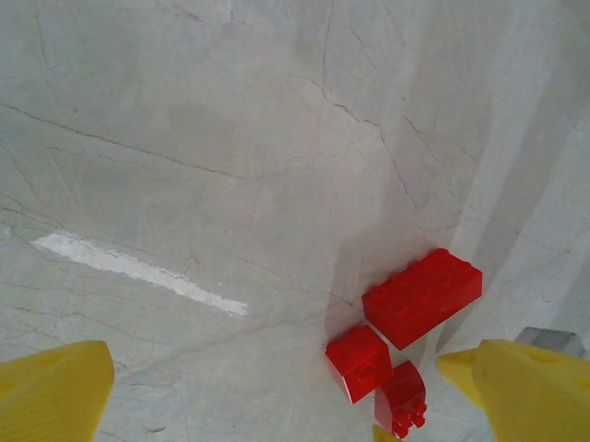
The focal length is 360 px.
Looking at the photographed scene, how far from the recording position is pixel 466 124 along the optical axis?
198 mm

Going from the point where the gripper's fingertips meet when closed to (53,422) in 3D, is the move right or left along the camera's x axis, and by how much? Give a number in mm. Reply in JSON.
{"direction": "left", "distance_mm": 48}

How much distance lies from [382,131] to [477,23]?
0.071 meters

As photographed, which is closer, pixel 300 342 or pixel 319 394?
pixel 300 342

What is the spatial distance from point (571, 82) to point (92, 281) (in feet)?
0.947

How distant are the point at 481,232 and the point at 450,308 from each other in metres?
0.072

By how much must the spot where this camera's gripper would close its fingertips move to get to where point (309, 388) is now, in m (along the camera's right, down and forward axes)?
(0.012, 0.070, 0.136)

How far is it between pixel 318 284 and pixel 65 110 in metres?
0.138

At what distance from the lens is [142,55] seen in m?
0.118

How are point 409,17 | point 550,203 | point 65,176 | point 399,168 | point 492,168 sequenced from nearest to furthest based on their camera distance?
point 65,176 < point 409,17 < point 399,168 < point 492,168 < point 550,203

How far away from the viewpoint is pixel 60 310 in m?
0.139

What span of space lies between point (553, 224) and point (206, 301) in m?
0.279

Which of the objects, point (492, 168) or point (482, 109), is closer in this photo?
point (482, 109)

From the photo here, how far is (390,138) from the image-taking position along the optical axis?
0.584 feet

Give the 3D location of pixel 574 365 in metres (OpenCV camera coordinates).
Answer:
(0.059, 0.030, 0.074)

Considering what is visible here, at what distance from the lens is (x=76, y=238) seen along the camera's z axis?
0.429 feet

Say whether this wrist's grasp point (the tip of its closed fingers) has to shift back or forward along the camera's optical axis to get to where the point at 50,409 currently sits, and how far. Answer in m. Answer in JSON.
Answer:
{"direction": "back", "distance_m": 0.022}

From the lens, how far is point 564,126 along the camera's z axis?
0.240 meters

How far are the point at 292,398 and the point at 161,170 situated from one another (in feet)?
0.540

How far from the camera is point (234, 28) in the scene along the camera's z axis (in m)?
0.127

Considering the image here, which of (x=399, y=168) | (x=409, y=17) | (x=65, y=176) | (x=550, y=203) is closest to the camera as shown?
(x=65, y=176)

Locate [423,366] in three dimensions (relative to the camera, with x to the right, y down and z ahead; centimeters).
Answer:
(10.5, 11.4, 28.3)

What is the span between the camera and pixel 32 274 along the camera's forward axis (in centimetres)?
12.9

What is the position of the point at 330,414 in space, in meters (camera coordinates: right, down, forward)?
(0.028, 0.134, 0.251)

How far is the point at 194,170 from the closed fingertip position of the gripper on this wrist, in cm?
8.2

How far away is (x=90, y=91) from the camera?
0.378ft
